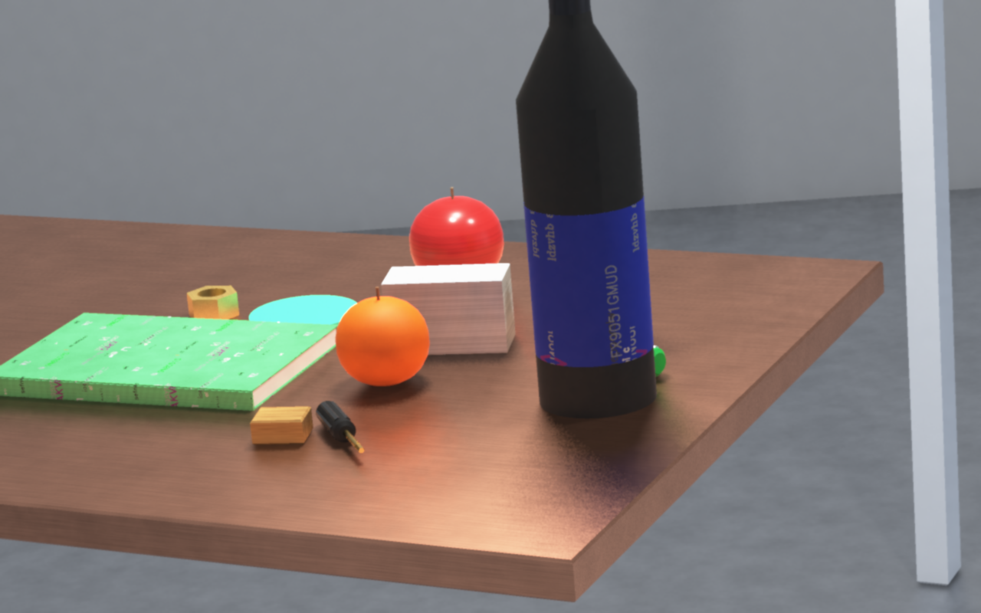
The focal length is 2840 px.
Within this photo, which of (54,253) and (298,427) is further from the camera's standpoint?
(54,253)

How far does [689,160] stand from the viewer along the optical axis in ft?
17.24

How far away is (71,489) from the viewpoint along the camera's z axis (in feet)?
6.66

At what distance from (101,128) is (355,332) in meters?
3.19

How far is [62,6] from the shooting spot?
204.80 inches

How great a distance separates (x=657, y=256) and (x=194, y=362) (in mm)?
451

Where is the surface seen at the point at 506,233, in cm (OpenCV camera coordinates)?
(3.0, -13.4, 521.7)

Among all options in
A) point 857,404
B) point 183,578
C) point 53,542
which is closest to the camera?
point 53,542

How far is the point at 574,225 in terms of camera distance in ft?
6.70

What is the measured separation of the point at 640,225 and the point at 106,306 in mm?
590

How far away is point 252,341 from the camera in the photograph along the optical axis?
227.4 cm

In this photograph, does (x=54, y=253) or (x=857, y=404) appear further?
(x=857, y=404)

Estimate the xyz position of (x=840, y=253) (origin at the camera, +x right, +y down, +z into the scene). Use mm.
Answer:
(607, -92, 4932)

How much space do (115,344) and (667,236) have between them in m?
2.89

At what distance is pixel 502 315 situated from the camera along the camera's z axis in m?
2.23

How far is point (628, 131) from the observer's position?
203.7 cm

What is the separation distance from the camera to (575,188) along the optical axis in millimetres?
2032
